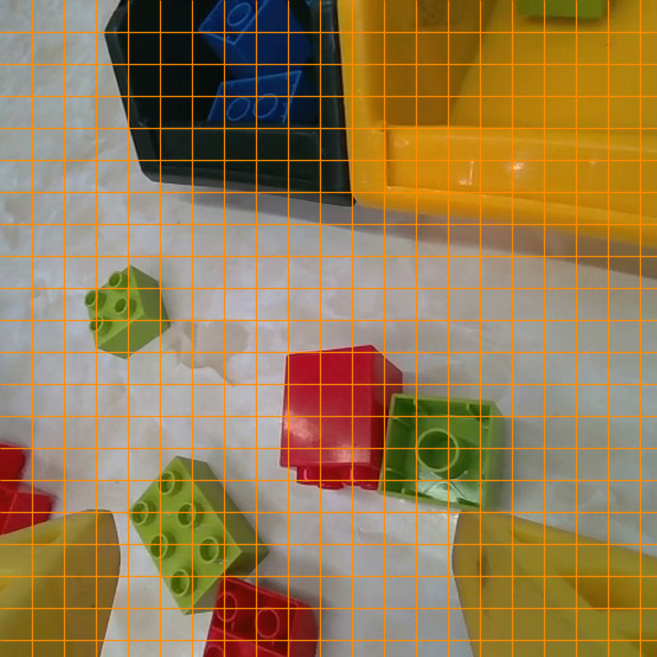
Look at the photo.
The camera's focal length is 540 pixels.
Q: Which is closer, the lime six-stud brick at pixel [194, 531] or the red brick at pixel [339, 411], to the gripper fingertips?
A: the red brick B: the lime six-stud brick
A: A
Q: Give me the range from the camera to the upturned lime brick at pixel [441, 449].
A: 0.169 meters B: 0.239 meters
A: A
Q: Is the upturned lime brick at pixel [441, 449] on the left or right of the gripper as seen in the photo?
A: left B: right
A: B
